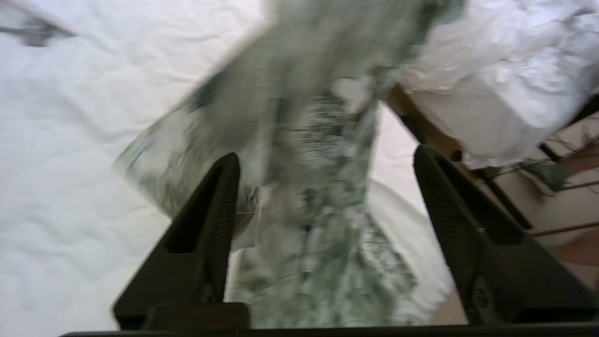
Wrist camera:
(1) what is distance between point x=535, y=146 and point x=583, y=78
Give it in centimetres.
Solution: Approximately 28.3 centimetres.
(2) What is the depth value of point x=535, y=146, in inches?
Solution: Approximately 39.9 inches.
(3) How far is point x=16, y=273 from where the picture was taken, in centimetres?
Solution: Approximately 40.5 centimetres.
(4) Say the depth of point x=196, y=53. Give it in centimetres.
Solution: Approximately 62.1 centimetres.
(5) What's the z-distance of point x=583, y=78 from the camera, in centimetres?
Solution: Approximately 101.7 centimetres.
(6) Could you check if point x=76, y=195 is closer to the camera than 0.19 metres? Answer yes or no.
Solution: No.
